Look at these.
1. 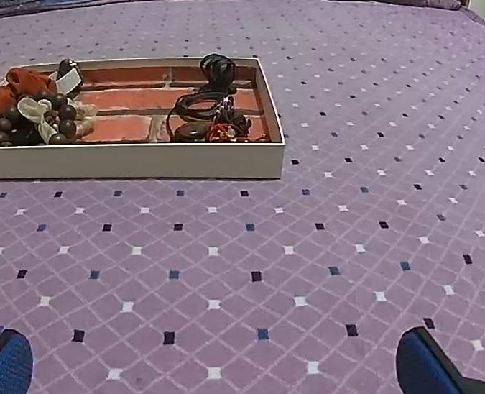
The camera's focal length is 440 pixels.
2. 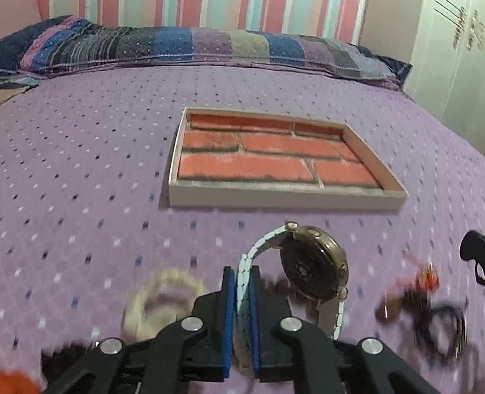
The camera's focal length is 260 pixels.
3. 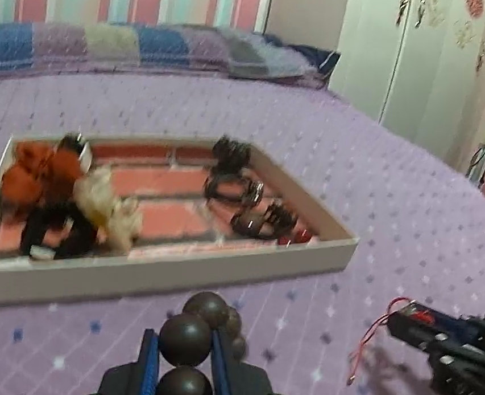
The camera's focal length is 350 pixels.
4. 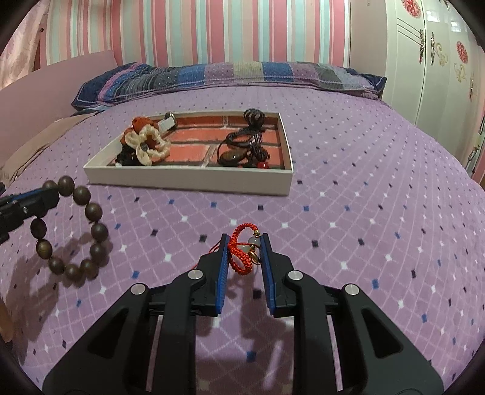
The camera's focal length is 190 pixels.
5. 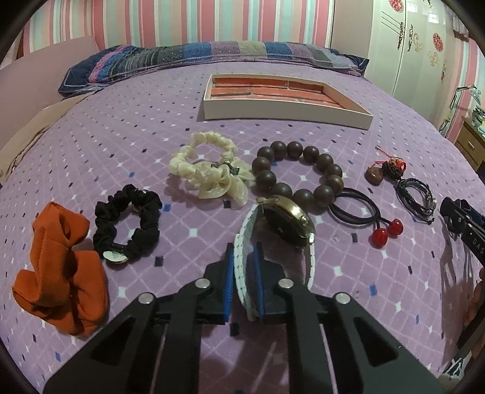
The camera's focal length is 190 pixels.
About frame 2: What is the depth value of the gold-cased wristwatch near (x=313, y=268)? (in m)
About 0.123 m

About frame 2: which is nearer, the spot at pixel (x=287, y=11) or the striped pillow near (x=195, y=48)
The striped pillow near (x=195, y=48)

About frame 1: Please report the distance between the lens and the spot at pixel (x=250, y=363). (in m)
About 0.228 m

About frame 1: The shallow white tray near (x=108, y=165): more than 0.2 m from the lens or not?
Yes

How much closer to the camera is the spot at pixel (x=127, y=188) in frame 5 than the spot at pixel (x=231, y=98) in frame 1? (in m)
0.355 m

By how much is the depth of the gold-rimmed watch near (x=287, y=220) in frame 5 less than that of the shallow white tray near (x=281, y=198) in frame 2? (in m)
0.194 m

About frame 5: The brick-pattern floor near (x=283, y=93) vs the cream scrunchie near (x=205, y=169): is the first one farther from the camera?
Yes

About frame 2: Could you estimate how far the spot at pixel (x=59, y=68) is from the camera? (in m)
About 0.835 m

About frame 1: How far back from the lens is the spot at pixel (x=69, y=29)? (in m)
About 0.857 m

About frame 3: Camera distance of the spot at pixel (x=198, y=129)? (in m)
About 0.599 m

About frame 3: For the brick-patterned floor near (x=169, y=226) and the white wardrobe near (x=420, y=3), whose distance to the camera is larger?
The white wardrobe

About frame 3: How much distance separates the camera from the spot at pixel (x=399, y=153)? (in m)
About 0.832 m

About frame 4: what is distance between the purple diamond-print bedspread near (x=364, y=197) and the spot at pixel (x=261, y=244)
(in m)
About 0.180 m

